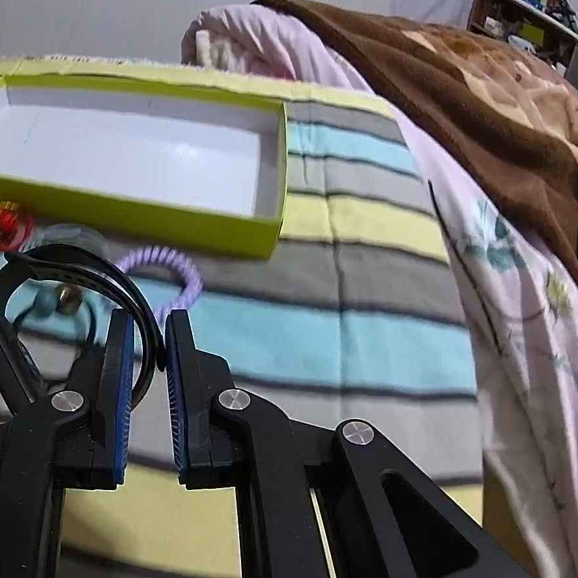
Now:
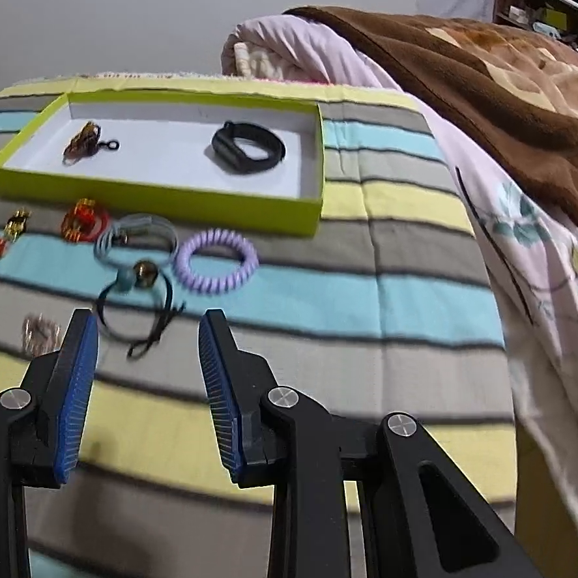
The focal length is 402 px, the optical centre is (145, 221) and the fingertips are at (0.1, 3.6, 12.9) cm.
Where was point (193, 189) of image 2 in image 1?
[134, 197]
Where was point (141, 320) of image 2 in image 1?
[60, 354]
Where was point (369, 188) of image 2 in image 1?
[335, 204]
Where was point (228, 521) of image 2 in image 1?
out of view
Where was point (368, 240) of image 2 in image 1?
[332, 267]
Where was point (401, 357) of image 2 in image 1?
[363, 409]
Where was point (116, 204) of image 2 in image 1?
[44, 210]
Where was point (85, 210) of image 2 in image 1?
[6, 216]
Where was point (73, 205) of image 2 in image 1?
out of view
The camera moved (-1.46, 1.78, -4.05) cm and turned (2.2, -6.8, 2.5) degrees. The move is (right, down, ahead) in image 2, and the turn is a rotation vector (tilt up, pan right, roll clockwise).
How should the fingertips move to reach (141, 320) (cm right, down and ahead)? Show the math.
Match in image 1: (60, 354)
Lens distortion: too large to triangulate
Depth by eye ≈ 23.7 cm
Right of the camera = (x − centre x) × depth / focal length = (141 − 145) × 23.7 / 402 = -0.2 cm
Down from the camera = (y − centre y) × depth / focal length = (320 − 221) × 23.7 / 402 = 5.8 cm
From the fingertips = (right, down, depth) − fingertips = (-0.2, 5.8, 23.7) − (0.1, 3.6, 12.9) = (-0.3, 2.2, 10.8) cm
If I closed now, would that point be between the fingertips? no
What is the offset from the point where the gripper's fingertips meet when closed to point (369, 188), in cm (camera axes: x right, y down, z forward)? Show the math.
Match in image 1: (335, 204)
Lens distortion: too large to triangulate
Depth by eye ≈ 28.9 cm
Right of the camera ≈ 18.2 cm
Down from the camera ≈ -2.7 cm
From the fingertips = (right, down, depth) − fingertips = (18.2, -2.7, 28.9) − (0.1, 3.6, 12.9) = (18.1, -6.3, 16.0) cm
If I closed now, would that point be between the fingertips? no
